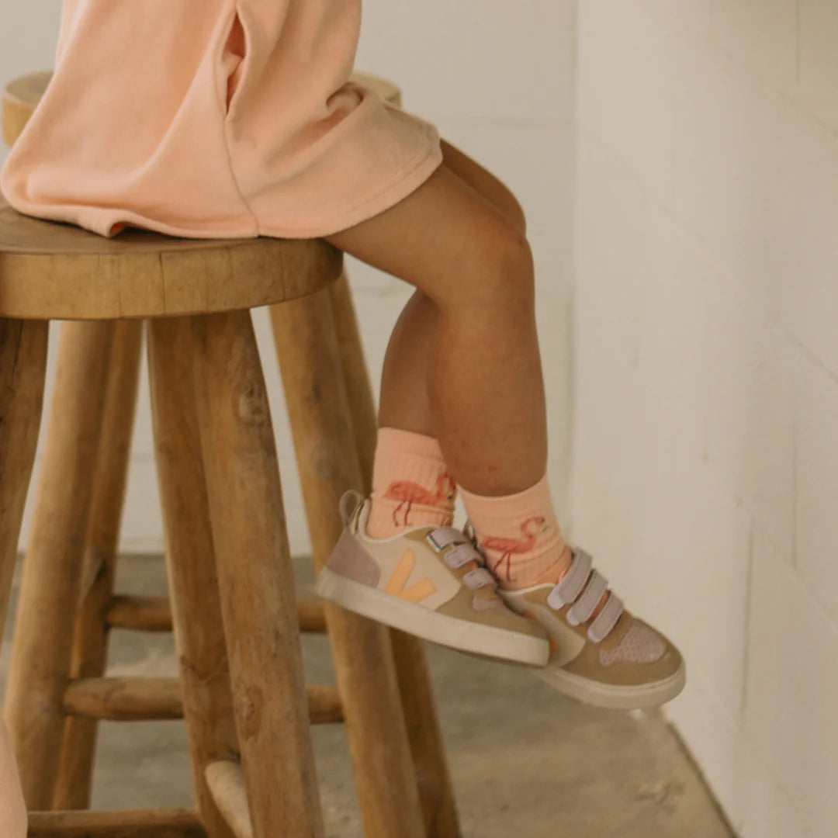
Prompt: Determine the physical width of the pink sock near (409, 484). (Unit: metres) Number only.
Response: 0.06

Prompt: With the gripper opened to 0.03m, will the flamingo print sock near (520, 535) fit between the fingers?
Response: no

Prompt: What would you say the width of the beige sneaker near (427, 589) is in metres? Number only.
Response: 0.08

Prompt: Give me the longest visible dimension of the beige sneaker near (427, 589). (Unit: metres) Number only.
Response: 0.17

